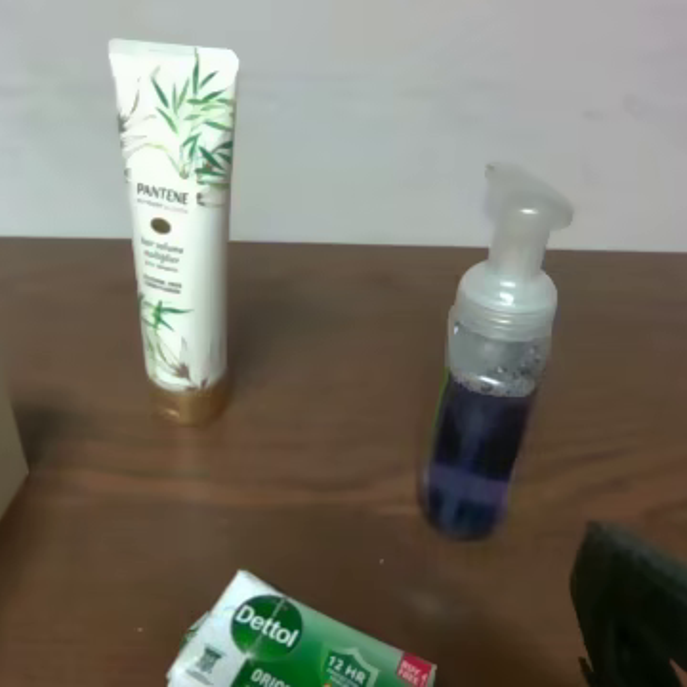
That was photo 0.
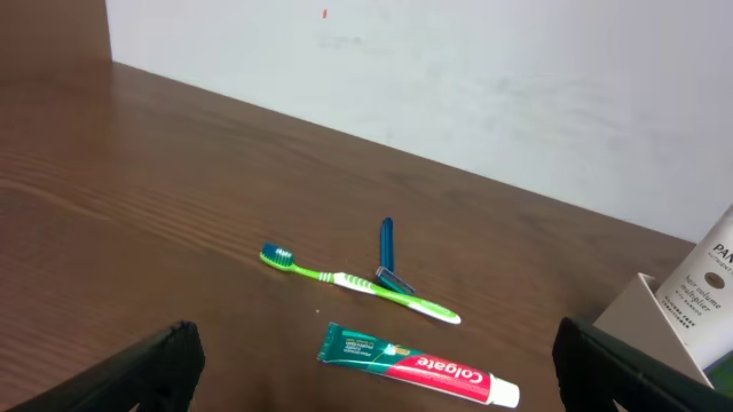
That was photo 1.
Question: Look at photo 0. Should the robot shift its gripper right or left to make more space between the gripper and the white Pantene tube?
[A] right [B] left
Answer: A

